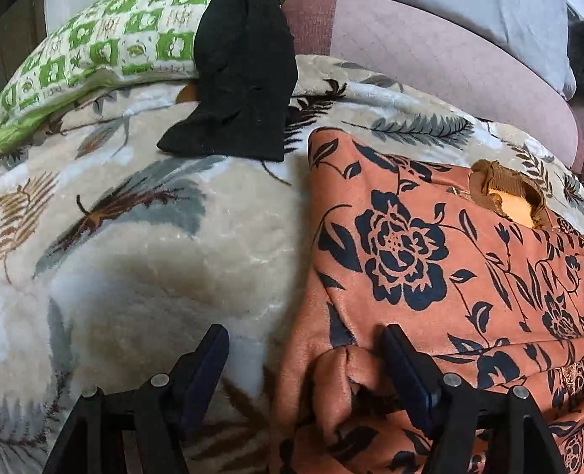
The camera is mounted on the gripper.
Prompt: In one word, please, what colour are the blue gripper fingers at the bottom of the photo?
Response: Black

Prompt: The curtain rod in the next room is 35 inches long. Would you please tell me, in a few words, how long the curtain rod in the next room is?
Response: 35 inches

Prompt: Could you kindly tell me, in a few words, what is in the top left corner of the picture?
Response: A green and white patterned cushion-like item

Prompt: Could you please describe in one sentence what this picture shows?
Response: A gripper's black fingers are in front of an orange garment with a dark floral print, which lies on a leaf-patterned blanket with a black cloth, a green and white patterned item and pink upholstery behind it.

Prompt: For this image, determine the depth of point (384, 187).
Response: about 16.2 cm

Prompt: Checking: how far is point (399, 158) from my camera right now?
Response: about 21.6 cm

